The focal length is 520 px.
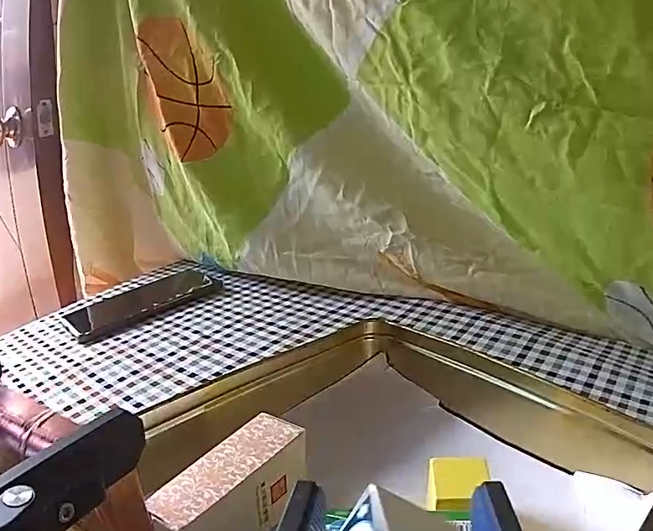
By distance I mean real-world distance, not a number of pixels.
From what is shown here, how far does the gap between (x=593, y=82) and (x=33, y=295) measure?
0.831 m

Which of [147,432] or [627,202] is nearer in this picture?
[147,432]

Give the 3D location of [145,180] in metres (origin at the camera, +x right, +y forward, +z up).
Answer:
(-0.220, 0.596, 0.108)

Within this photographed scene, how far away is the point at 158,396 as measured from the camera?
33.1cm

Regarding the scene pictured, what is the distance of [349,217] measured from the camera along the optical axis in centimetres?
45.7

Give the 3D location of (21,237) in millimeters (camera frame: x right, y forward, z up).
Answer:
(-500, 740, 67)

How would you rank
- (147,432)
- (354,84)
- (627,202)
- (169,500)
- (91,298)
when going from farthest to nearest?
1. (91,298)
2. (354,84)
3. (627,202)
4. (147,432)
5. (169,500)

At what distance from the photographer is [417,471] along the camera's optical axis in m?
0.238

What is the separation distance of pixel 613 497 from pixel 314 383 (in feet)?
0.574

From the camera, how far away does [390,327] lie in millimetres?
305

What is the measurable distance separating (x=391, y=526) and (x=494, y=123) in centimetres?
31.7

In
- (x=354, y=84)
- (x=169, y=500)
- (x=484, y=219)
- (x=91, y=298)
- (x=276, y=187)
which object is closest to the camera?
(x=169, y=500)

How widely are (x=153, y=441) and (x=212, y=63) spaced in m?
0.380

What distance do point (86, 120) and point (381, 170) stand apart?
0.404 meters

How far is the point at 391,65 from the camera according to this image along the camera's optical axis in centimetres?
38.3

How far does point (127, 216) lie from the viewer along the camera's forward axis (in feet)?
2.125

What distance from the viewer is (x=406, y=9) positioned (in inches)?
14.00

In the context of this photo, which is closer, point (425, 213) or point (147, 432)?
point (147, 432)

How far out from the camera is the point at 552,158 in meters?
0.332

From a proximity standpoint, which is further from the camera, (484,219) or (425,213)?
(425,213)

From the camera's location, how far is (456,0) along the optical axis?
0.334 m

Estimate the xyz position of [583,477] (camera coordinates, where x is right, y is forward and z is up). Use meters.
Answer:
(0.127, 0.216, -0.102)

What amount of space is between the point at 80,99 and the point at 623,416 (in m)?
0.658
